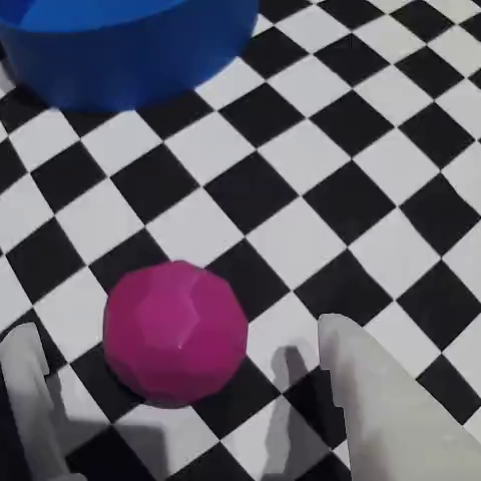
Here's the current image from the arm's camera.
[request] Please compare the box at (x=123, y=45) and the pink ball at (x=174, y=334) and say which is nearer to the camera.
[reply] pink ball
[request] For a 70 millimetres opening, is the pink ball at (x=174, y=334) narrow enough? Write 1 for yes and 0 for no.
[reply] 1
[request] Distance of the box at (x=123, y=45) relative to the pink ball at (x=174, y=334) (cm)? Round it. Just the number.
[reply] 8
